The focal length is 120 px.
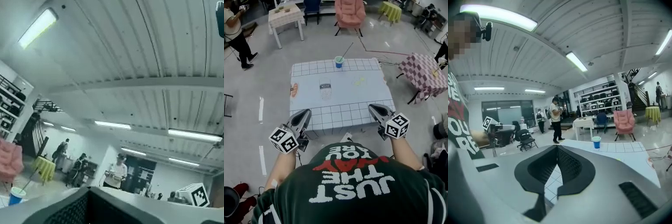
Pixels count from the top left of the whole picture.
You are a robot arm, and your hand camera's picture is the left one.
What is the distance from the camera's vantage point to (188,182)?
4815 mm

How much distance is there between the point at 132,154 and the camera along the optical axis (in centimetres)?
560.8

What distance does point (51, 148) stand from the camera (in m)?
4.804

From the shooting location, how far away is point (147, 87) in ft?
7.570

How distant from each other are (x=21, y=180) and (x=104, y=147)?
331.3cm

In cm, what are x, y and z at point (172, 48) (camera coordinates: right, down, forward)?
(87.8, -91.3, 170.5)

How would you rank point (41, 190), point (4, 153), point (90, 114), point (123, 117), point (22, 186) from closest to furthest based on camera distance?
point (4, 153) → point (22, 186) → point (41, 190) → point (123, 117) → point (90, 114)

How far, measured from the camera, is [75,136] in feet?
16.690

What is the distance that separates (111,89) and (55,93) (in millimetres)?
1924

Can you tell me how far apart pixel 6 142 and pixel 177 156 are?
5.883 metres

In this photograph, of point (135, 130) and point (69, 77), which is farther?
point (135, 130)

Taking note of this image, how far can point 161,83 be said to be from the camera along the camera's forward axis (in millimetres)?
2153

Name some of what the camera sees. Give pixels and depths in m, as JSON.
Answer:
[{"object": "cup", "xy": [16, 196], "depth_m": 0.374}]

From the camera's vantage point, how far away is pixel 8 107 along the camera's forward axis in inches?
97.68

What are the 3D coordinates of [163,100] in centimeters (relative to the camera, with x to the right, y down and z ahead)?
(111.6, -25.9, 269.3)

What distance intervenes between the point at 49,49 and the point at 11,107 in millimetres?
1747

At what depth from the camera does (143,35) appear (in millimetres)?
1678

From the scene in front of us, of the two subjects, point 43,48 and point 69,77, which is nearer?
point 43,48
